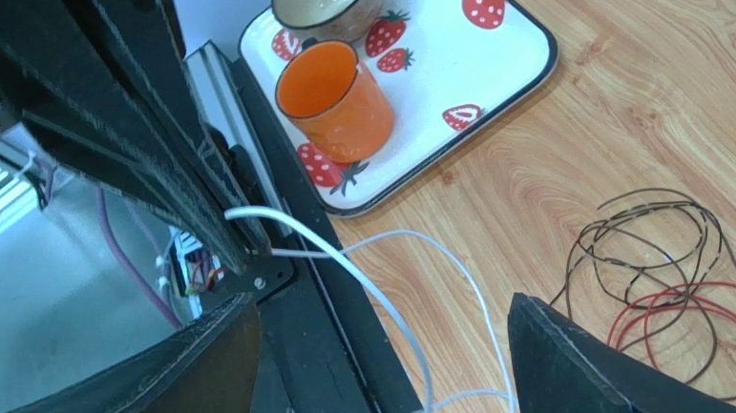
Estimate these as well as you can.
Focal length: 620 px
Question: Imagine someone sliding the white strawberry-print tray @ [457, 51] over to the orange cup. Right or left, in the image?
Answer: left

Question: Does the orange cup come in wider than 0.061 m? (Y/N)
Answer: Y.

